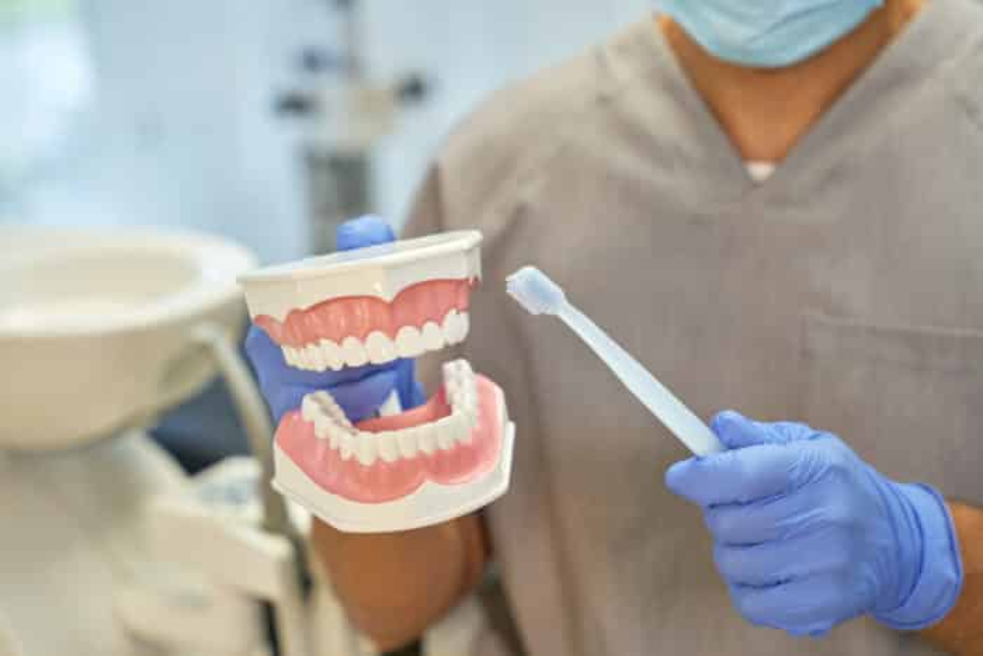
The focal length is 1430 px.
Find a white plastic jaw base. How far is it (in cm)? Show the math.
Pixel: (399, 509)
Edges: (284, 495), (506, 489)
Apparent size = sqrt((506 - 284)^2 + (495 - 489)^2) = 222 px
Physical size ≈ 9.0 cm
Distance from the camera = focal length * physical size / apparent size = 1430 * 9.0 / 222 = 58.0 cm
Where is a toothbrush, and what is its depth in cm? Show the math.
Pixel: (614, 357)
Edges: (516, 273), (723, 450)
Apparent size = sqrt((723 - 516)^2 + (450 - 273)^2) = 272 px
Physical size ≈ 11.3 cm
Distance from the camera = focal length * physical size / apparent size = 1430 * 11.3 / 272 = 59.4 cm
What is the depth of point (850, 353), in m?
0.70
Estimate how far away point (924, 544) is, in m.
0.64
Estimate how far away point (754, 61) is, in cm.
73.6
